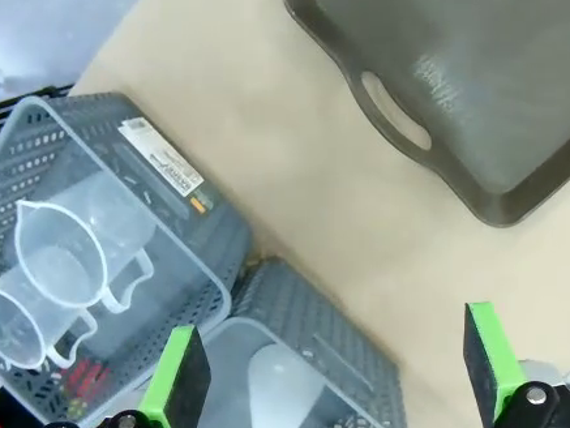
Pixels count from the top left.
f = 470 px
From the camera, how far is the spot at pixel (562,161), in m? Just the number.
0.365
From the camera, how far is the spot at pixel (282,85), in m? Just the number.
0.401
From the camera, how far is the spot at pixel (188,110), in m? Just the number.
0.424
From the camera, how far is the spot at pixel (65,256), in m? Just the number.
0.416
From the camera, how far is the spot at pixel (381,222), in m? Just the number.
0.432
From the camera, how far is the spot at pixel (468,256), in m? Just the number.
0.429
